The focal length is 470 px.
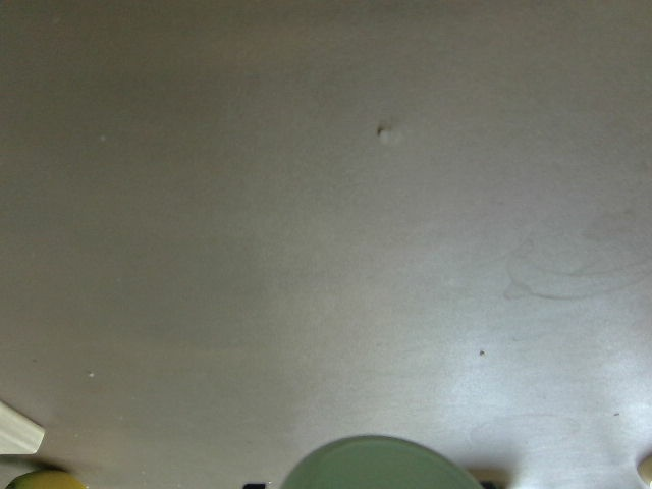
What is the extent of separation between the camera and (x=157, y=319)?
20.9cm

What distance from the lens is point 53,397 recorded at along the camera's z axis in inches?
10.99

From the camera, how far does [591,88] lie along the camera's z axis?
119 mm

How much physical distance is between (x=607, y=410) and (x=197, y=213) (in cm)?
26.7

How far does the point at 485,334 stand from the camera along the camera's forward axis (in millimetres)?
214

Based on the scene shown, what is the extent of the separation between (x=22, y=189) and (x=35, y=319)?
87mm

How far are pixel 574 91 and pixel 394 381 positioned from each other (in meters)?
0.18

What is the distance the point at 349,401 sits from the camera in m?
0.28

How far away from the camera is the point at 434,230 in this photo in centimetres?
16.1

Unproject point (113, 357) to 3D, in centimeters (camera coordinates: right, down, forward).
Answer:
(-10.8, 5.8, 23.7)

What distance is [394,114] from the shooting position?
0.413 ft

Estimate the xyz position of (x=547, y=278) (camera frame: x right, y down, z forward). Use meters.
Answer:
(0.085, 0.014, 0.181)

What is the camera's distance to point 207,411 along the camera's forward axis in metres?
0.29

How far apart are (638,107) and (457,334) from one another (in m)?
0.12

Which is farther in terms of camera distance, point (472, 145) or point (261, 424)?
point (261, 424)

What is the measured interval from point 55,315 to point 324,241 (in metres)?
0.13

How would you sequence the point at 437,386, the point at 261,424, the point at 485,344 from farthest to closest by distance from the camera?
the point at 261,424 > the point at 437,386 > the point at 485,344

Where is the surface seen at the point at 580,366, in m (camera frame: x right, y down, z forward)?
(0.127, 0.062, 0.236)

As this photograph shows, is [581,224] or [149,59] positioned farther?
[581,224]

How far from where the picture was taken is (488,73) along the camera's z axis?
11.6 cm

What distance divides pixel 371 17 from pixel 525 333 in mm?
161

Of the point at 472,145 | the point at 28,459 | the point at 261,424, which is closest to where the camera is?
the point at 472,145

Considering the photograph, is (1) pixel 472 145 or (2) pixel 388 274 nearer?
(1) pixel 472 145
